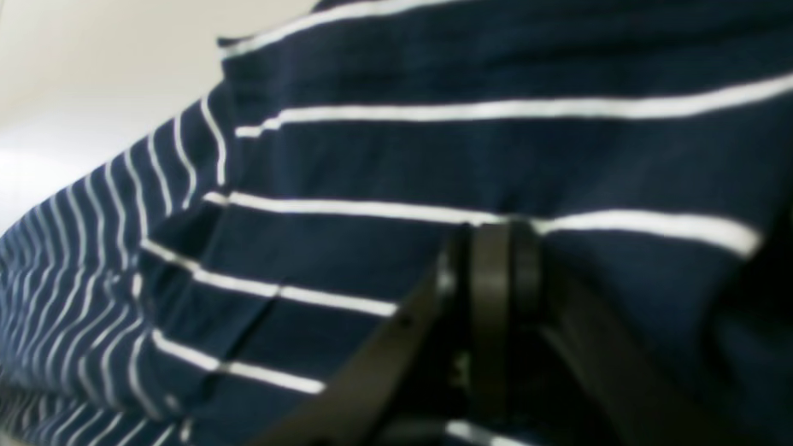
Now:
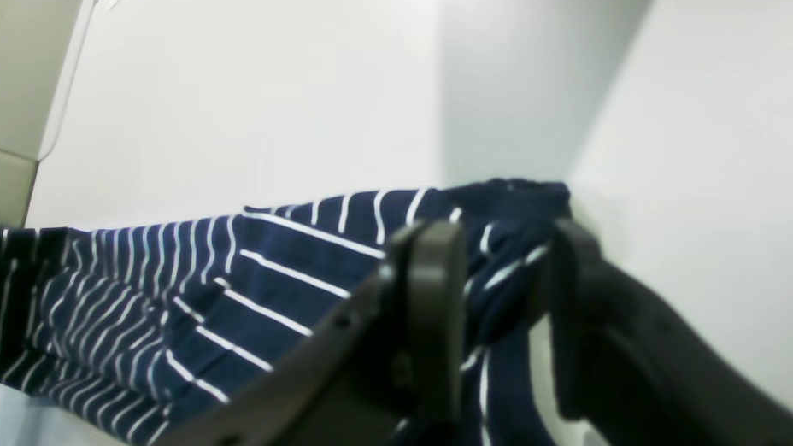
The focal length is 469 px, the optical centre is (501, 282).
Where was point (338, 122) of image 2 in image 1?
out of view
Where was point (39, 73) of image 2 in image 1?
out of view
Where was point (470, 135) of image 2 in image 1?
out of view
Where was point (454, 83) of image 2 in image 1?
out of view
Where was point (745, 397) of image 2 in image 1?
on the gripper
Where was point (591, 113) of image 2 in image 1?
out of view
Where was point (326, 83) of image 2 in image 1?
out of view
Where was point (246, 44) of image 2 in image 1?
out of view
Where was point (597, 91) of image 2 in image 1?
out of view
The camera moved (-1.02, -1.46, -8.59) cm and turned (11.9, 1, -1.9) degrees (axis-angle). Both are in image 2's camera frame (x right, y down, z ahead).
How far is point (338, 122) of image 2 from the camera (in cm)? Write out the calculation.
Same point in image 1: out of view, so can't triangulate
Depth ≈ 30.1 cm
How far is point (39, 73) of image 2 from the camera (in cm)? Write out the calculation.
Same point in image 1: out of view, so can't triangulate
Depth ≈ 63.6 cm
